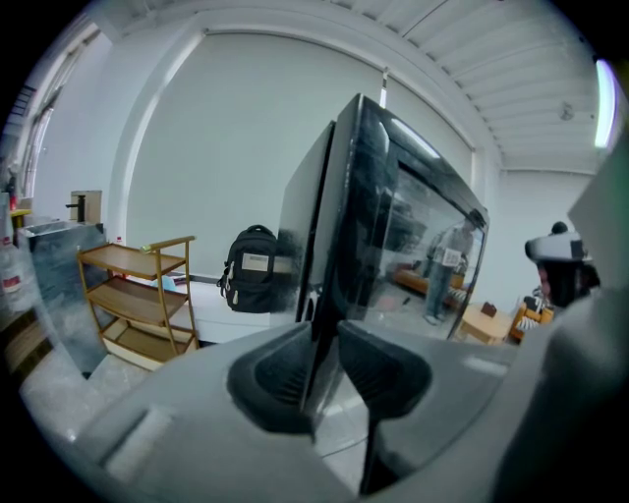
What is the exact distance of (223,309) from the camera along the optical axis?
73.4 centimetres

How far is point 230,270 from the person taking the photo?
681 mm

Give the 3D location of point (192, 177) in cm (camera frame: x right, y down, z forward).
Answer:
(-78.6, -45.4, 69.2)

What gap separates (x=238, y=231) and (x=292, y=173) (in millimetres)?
506

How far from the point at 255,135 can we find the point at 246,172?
0.829 ft

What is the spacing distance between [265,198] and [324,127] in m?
0.650

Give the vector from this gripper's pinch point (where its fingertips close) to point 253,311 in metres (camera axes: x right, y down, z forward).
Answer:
(-0.376, 0.283, 0.634)

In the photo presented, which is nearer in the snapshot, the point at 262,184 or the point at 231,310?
the point at 231,310

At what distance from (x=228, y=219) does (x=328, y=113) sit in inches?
39.67

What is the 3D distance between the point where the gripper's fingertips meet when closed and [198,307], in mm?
945

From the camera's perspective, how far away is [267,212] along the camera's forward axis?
89.8cm

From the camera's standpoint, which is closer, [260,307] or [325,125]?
[260,307]

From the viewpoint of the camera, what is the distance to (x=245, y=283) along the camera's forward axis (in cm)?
69.8

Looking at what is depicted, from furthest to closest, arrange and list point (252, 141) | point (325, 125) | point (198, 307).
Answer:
1. point (325, 125)
2. point (252, 141)
3. point (198, 307)

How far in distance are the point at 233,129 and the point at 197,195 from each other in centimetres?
47.1

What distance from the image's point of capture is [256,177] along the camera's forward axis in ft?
2.694

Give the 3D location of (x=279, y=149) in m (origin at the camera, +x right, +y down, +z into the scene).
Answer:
(-0.255, -0.641, 0.818)

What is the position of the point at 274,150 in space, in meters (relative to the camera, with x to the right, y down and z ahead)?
(-0.285, -0.632, 0.812)

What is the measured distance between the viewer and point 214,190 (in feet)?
2.495

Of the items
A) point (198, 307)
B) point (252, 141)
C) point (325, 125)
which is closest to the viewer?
point (198, 307)

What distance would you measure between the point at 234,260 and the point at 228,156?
2.112ft

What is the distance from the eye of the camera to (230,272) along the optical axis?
2.233ft

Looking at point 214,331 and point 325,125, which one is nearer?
point 214,331

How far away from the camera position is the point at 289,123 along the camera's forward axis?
0.786 m

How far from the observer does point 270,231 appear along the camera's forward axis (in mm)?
858

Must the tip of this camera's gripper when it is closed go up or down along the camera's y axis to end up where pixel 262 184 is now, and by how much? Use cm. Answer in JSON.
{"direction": "up", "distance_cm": 46.9}
